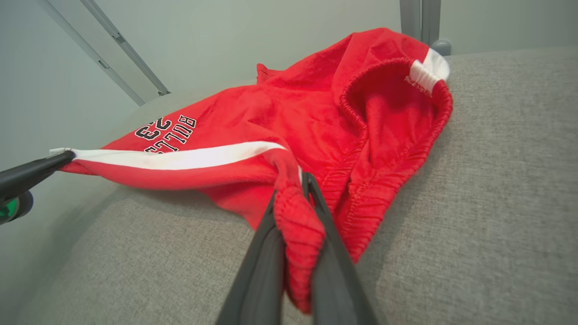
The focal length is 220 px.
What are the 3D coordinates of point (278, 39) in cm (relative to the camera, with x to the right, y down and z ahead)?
(-2.3, -30.3, 54.5)

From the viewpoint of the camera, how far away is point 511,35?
358 mm

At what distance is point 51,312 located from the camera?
0.178 m

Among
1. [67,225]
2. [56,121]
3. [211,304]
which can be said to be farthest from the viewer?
[56,121]

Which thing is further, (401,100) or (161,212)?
(161,212)

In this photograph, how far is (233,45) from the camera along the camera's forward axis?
609mm

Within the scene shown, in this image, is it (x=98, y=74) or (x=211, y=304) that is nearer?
(x=211, y=304)

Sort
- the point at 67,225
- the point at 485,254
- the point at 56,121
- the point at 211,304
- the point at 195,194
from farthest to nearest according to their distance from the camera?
the point at 56,121 → the point at 67,225 → the point at 195,194 → the point at 211,304 → the point at 485,254

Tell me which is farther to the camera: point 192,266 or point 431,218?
point 192,266

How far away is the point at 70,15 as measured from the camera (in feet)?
2.122

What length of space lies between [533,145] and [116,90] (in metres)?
1.030

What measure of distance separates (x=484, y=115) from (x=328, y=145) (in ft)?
0.339

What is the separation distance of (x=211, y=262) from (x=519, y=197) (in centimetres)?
17.3

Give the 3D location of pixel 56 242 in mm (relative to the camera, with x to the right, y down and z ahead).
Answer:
(-276, 97, 249)

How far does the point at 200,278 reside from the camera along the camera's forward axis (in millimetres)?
137

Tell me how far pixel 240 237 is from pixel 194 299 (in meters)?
0.043

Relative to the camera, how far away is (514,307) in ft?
0.258

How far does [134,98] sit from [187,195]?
84.2 centimetres

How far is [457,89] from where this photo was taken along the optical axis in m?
0.166

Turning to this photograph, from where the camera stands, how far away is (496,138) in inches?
4.99

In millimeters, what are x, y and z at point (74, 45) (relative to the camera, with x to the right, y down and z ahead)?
(-677, -367, 664)

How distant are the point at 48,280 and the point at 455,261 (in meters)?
0.348

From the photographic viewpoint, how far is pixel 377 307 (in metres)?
0.096
